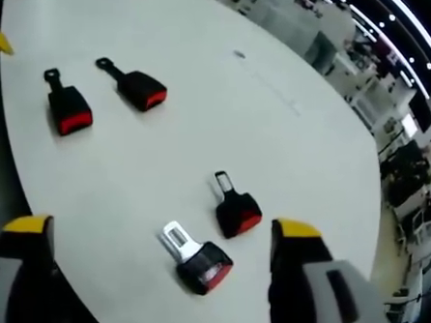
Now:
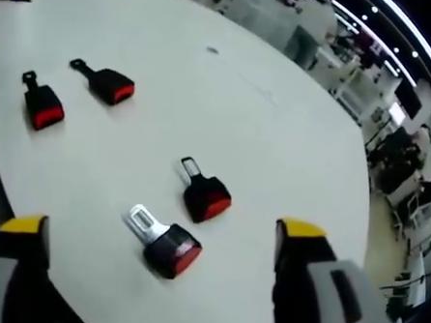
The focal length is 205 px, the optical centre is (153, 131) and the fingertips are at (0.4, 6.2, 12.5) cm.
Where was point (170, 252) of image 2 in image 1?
[204, 269]
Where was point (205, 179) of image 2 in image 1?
[238, 195]
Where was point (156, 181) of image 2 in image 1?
[187, 195]
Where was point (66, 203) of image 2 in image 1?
[94, 216]
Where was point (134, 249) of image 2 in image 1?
[167, 266]
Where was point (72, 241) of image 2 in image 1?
[100, 254]
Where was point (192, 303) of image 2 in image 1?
[219, 316]
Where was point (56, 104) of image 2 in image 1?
[84, 109]
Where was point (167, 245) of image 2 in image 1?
[201, 262]
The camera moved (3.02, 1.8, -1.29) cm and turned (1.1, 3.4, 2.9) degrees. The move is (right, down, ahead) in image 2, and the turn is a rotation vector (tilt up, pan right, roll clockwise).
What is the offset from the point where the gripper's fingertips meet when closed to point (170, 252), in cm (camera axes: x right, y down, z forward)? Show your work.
Same point in image 1: (204, 269)
Lens distortion: too large to triangulate
Depth by eye: about 17.6 cm
Right of the camera: about 1.7 cm
Down from the camera: about 11.9 cm
Offset = (right, down, depth) - fingertips = (1.7, 11.9, 17.6) - (0.4, 6.2, 12.5) = (1.3, 5.7, 5.1) cm
Between the fingers? no
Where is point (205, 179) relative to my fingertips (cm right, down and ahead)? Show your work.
Same point in image 1: (238, 195)
Lens distortion: too large to triangulate
Depth by eye: about 24.7 cm
Right of the camera: about 6.5 cm
Down from the camera: about 6.1 cm
Offset = (right, down, depth) - fingertips = (6.5, 6.1, 24.7) - (0.4, 6.2, 12.5) = (6.1, -0.1, 12.2) cm
Between the fingers? no
